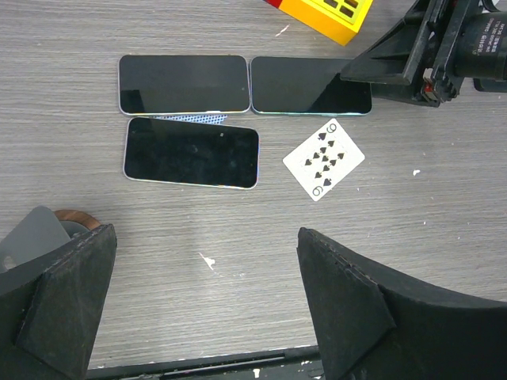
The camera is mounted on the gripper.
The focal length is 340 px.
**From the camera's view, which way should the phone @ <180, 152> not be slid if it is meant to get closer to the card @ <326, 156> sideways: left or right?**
Left

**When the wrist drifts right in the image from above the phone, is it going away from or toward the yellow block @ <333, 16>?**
Toward

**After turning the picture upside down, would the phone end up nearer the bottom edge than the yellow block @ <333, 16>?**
No

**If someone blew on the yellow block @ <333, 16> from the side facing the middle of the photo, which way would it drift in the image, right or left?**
Right

